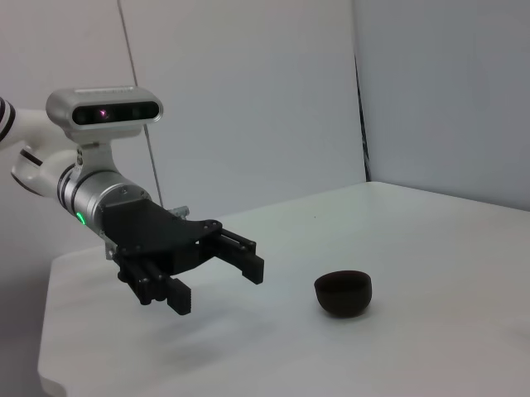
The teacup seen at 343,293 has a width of 4.9 cm.
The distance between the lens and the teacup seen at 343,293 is 44.5 cm.
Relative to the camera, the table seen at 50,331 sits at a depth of 52.6 cm.
